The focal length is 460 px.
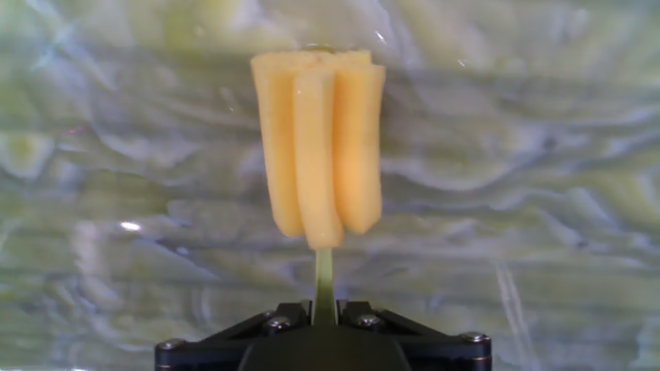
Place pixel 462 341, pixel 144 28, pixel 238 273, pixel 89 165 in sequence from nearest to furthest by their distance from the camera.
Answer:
1. pixel 462 341
2. pixel 144 28
3. pixel 89 165
4. pixel 238 273

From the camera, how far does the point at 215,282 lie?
0.299m

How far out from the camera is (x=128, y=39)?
19.0 centimetres

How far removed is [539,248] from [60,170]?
0.860 feet

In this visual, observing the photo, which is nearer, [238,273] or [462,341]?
[462,341]

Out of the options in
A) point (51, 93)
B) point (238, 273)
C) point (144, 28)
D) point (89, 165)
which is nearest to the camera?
point (144, 28)

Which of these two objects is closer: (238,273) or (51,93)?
(51,93)

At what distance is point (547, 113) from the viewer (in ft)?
0.678

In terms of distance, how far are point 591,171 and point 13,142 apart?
28.1 cm

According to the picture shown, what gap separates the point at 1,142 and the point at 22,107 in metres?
0.028

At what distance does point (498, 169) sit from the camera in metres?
0.229

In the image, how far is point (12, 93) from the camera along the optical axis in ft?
0.685

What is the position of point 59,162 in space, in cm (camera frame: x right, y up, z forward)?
(-13.7, 1.0, 23.5)

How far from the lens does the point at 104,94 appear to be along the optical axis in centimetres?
20.8

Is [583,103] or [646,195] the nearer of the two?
[583,103]

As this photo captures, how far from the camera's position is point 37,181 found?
0.245 m

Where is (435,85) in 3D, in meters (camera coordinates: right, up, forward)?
(0.044, 0.041, 0.199)

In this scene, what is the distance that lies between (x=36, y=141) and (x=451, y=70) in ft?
0.648

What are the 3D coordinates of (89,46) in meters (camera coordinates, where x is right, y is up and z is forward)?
(-0.100, 0.055, 0.193)

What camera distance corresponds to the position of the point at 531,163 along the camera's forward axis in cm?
22.5

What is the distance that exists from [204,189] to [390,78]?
11.3cm

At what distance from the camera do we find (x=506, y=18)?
17.8 cm

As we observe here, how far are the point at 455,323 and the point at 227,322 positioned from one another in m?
0.159
